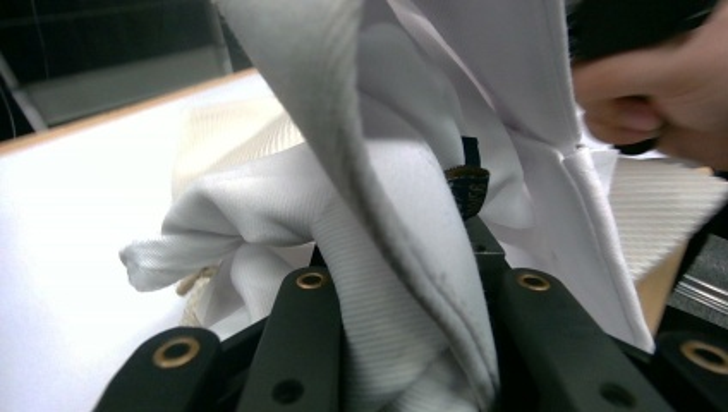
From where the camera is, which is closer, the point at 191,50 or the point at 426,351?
the point at 426,351

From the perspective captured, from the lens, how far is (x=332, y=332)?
2.50 inches

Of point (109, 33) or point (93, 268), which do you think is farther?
point (109, 33)

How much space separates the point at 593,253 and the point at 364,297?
102mm

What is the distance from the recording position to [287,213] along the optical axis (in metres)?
0.09

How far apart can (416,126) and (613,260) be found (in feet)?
0.28

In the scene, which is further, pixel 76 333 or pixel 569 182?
pixel 76 333

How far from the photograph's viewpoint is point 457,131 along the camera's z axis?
109mm

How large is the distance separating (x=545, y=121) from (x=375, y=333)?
9.5cm

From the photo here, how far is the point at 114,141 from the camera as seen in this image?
1.248ft

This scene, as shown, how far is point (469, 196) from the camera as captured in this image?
106 millimetres

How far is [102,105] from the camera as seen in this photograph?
1454mm

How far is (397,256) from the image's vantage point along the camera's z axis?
66 millimetres

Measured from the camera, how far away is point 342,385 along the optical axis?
6.4cm

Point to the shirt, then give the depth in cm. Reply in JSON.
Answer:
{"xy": [387, 213], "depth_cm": 6.7}

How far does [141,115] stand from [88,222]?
19.5cm

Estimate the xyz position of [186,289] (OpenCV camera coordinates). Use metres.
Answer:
(-0.107, 0.050, 0.222)

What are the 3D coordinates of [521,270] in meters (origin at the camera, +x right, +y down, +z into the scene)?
(0.033, 0.014, 0.079)
